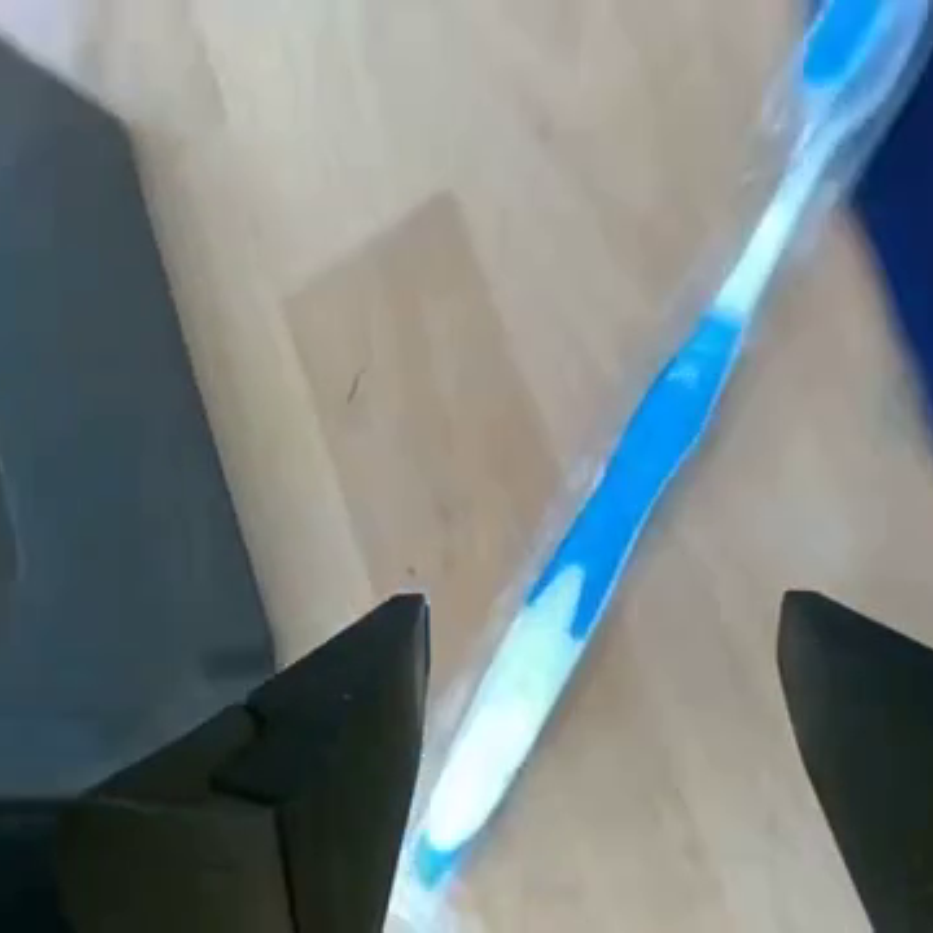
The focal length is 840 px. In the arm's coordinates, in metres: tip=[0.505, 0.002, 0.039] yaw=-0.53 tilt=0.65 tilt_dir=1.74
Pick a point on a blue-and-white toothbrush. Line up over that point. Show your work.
Blue-and-white toothbrush: pixel (641, 496)
Going straight down, the gripper lands at: (675, 614)
Error right in the image ≈ -0.005 m
Error up in the image ≈ 0.020 m
Image right, in the arm's axes = (cos(yaw), sin(yaw)) = (cos(-0.53), sin(-0.53)) = (0.863, -0.506)
Image up, in the arm's axes = (-sin(yaw), cos(yaw)) = (0.506, 0.863)
Move = error right × image right + error up × image up = -0.005 × (0.863, -0.506) + 0.020 × (0.506, 0.863) = (0.006, 0.020) m
Goal = tip + move = (0.505, 0.002) + (0.006, 0.020) = (0.511, 0.022) m
Length of the move = √(0.006² + 0.020²) = 0.021 m
Already lined up (within 0.02 m)? 0.021 ≥ 0.02, so no
